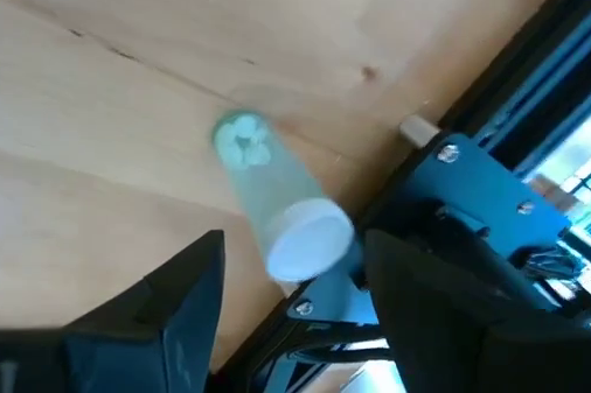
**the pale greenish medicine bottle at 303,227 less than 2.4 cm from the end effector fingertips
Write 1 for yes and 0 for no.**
1

